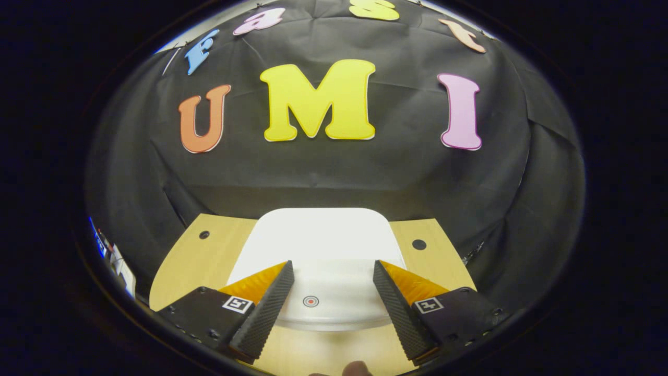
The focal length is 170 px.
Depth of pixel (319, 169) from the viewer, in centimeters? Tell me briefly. The depth of pixel (319, 169) is 51.7 centimeters.
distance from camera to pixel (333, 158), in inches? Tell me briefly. Pixel (333, 158) lies at roughly 19.4 inches from the camera.
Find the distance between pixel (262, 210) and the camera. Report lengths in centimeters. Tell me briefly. Along the camera's viewing axis, pixel (262, 210) is 62.9 centimeters out.
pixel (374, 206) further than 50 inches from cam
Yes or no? No
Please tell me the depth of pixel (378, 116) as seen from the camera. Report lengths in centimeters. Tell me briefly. Seen from the camera, pixel (378, 116) lies at a depth of 40.9 centimeters.
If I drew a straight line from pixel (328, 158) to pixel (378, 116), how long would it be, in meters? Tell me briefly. A straight line from pixel (328, 158) to pixel (378, 116) would be 0.205 meters long.
